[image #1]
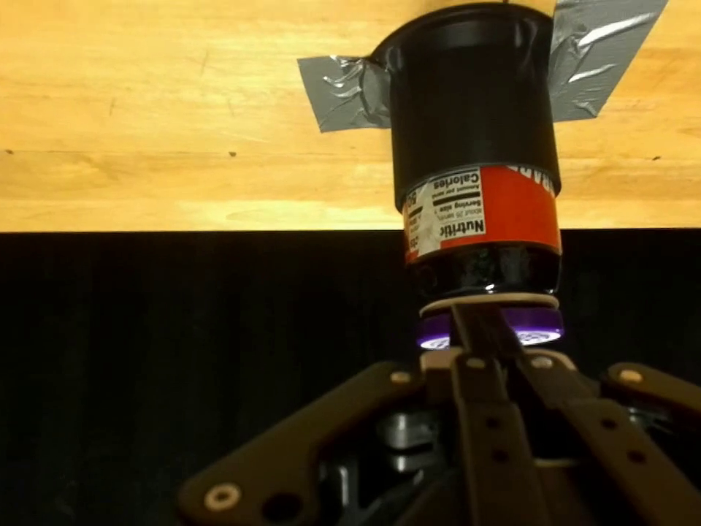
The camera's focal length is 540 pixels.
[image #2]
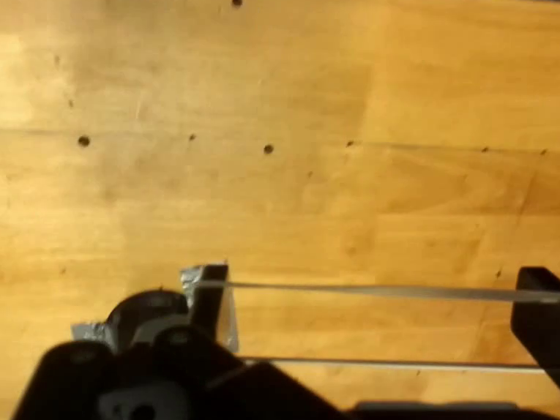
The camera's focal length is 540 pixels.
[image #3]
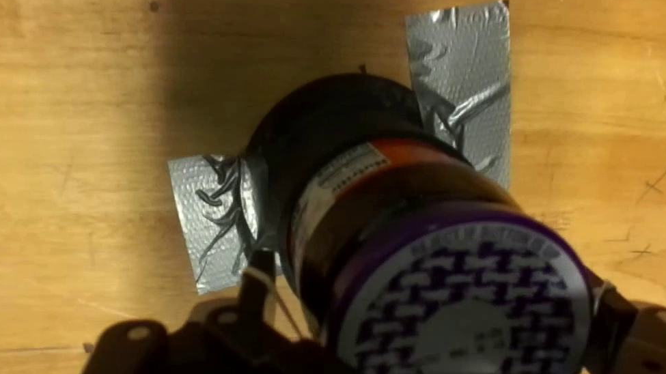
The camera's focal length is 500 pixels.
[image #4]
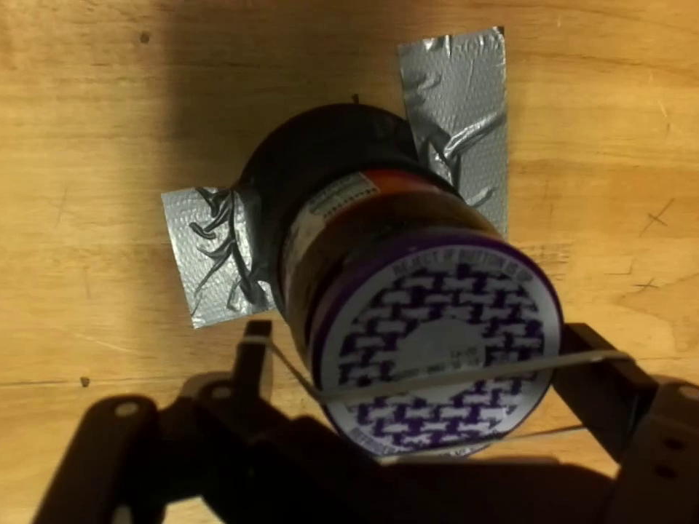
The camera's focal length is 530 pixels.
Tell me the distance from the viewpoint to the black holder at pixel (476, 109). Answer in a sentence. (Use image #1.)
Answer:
The camera is separated from the black holder at pixel (476, 109) by 22.4 cm.
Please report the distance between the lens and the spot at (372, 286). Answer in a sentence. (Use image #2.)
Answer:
The camera sees the spot at (372, 286) at a depth of 58.2 cm.
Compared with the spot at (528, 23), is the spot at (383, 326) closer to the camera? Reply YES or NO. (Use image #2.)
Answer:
NO
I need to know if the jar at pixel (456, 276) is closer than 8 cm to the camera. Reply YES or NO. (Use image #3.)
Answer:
NO
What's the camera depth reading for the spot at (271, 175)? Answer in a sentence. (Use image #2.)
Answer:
The spot at (271, 175) has a depth from the camera of 49.4 cm.
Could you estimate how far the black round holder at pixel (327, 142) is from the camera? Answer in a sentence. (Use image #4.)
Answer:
The black round holder at pixel (327, 142) appears at a camera distance of 22.5 cm.
